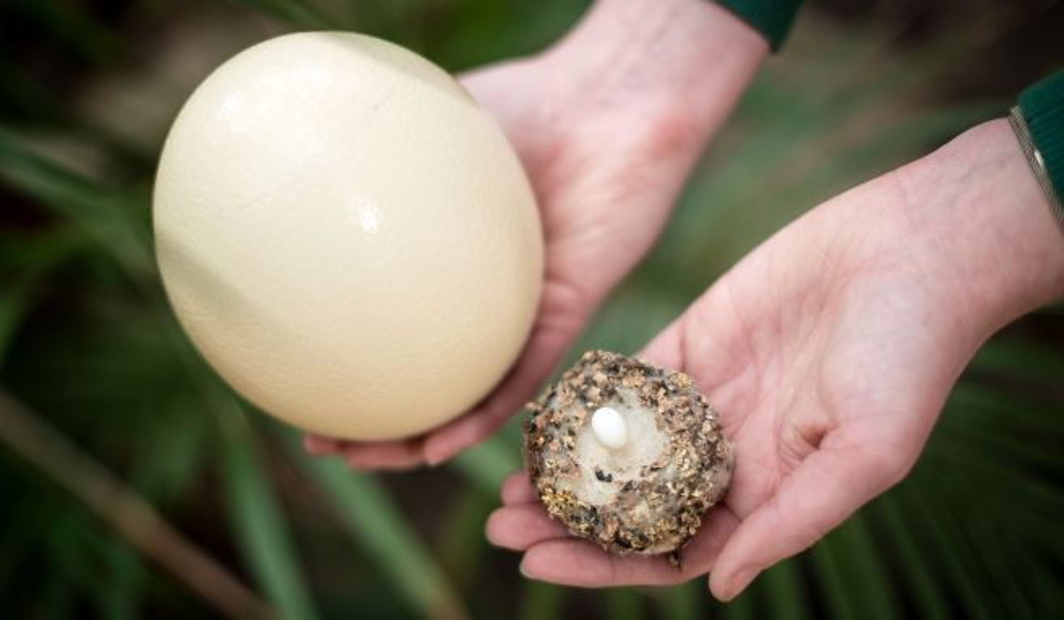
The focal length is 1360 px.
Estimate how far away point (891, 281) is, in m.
0.41
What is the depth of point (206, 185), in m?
0.43
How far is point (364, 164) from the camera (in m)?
0.43
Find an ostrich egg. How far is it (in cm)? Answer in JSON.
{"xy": [347, 237], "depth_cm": 42.5}
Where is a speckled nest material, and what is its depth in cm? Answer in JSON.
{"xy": [643, 469], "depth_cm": 42.8}
